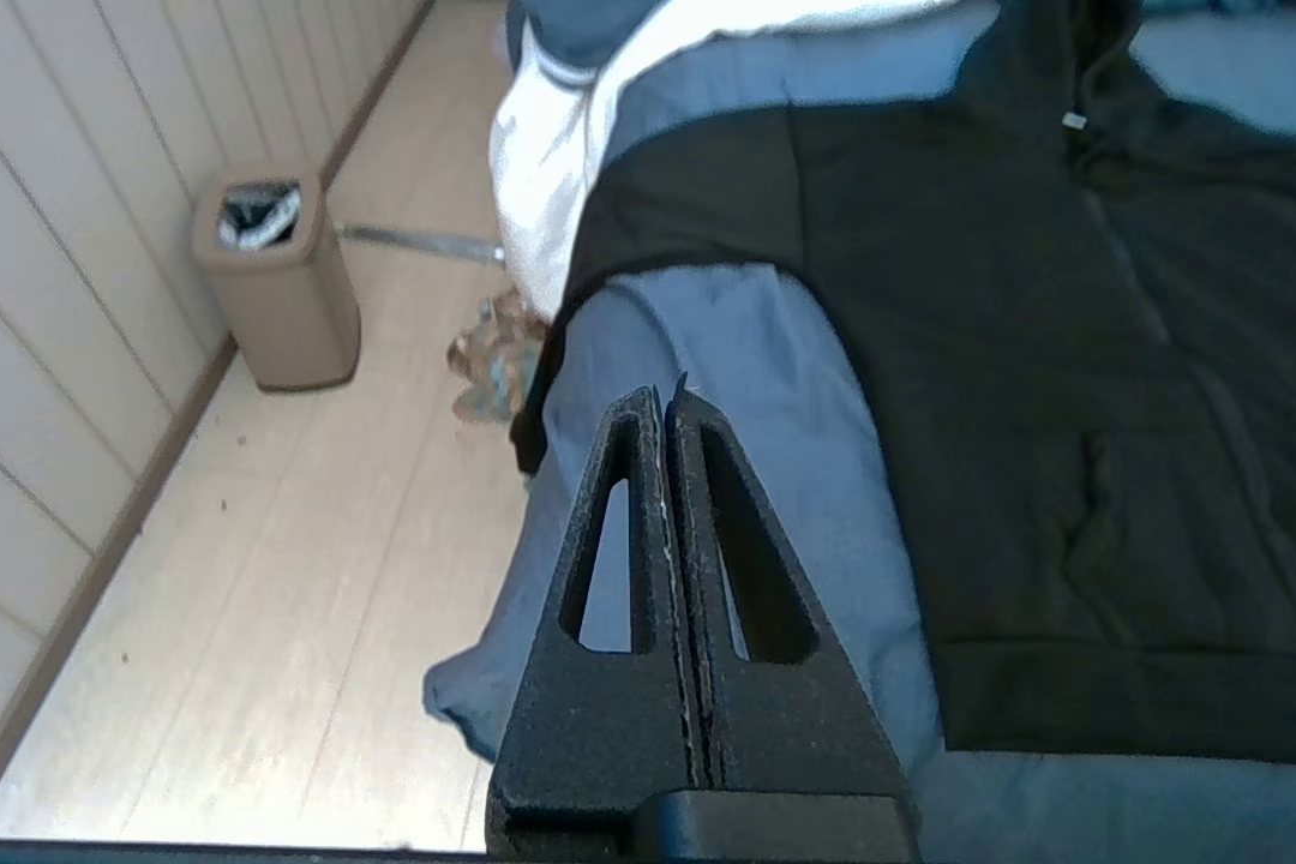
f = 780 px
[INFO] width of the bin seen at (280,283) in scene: 19.4 cm
